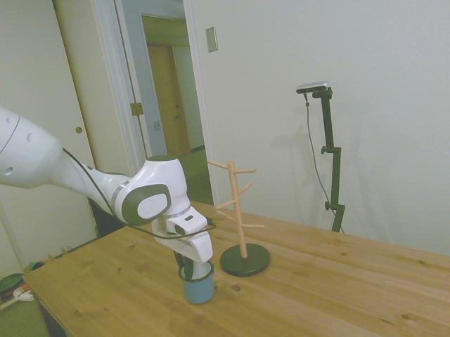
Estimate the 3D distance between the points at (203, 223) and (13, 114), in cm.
40.9
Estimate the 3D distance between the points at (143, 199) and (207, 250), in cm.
19.9
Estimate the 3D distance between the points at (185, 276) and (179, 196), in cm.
24.2
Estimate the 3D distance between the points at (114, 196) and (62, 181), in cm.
10.1
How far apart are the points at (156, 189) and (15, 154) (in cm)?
25.0
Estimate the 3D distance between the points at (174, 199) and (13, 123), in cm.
32.8
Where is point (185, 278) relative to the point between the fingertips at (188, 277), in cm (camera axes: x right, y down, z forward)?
-0.6, -0.3, -1.2
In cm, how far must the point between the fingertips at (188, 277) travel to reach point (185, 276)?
1.9
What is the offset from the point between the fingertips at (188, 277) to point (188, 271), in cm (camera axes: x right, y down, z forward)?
0.2, -2.7, -2.6
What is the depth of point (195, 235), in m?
0.633
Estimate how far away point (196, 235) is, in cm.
63.3
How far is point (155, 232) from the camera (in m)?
0.749
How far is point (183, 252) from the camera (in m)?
0.684
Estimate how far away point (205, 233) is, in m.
0.646
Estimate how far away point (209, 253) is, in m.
0.648
